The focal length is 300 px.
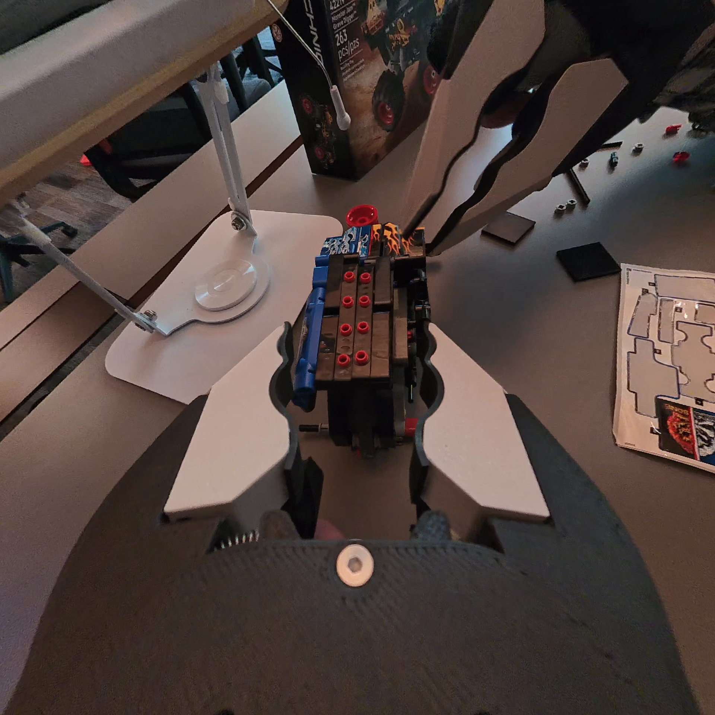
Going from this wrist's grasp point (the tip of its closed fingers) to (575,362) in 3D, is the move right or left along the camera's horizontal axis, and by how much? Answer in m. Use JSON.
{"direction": "right", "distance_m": 0.144}

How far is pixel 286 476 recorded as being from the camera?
0.232 feet

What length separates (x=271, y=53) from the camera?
2474mm

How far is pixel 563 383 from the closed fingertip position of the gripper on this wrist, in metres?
0.14

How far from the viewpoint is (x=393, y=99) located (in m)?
0.32

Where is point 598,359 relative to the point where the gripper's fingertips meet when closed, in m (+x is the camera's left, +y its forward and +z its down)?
(-0.158, 0.045, 0.017)

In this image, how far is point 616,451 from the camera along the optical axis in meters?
0.17

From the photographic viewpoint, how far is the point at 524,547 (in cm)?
5.5

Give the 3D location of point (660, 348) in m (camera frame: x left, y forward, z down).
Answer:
(-0.193, 0.191, -0.006)

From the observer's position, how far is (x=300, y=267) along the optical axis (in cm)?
28.8

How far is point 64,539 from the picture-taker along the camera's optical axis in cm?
20.4

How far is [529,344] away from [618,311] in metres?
0.07

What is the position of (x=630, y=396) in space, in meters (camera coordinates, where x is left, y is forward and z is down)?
(-0.163, 0.179, 0.023)

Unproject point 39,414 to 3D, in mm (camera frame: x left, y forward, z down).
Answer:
(278, 262, 50)

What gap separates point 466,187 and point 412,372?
9.24 inches

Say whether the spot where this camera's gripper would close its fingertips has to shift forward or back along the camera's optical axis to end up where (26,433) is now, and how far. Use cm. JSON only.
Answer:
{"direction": "forward", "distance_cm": 10.3}

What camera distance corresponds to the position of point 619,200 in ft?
0.85

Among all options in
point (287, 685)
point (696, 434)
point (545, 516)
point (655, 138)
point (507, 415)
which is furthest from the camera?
point (655, 138)

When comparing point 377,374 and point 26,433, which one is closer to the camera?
point 377,374

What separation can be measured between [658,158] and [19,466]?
1.993 ft

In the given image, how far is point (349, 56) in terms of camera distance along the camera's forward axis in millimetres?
262

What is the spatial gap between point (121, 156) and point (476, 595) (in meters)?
1.36

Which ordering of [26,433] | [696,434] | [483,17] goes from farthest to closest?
[26,433] → [696,434] → [483,17]

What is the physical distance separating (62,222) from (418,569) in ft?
8.98

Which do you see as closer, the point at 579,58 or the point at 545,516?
the point at 545,516

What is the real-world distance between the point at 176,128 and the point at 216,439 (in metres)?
1.12

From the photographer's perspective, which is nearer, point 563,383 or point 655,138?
point 563,383
